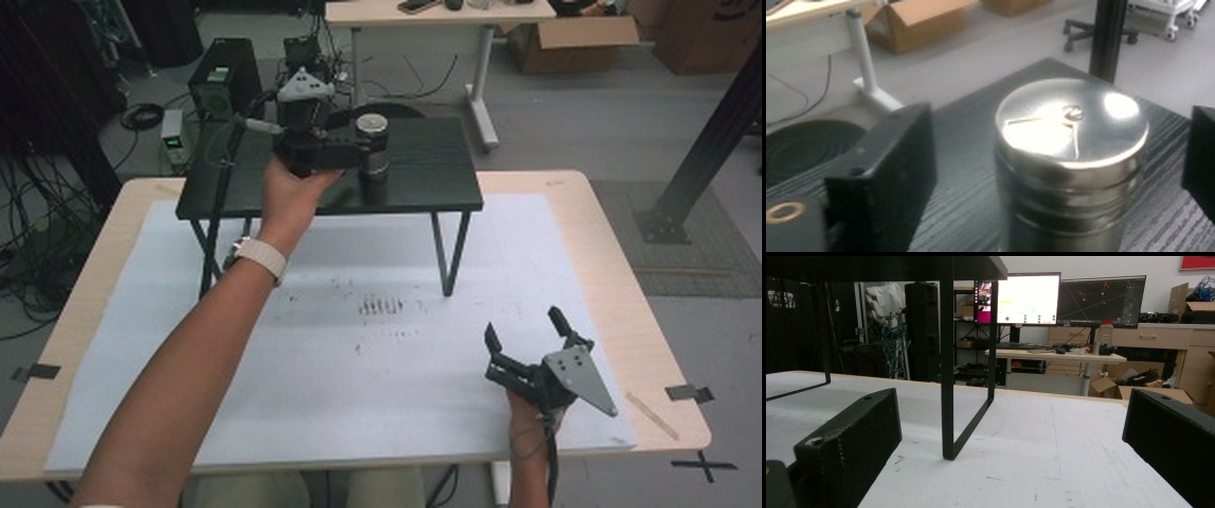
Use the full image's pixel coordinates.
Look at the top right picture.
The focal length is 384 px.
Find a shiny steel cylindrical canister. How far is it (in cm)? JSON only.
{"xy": [1069, 196], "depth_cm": 8.9}
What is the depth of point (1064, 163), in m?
0.09
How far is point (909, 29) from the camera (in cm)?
213.3
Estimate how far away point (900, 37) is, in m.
2.12
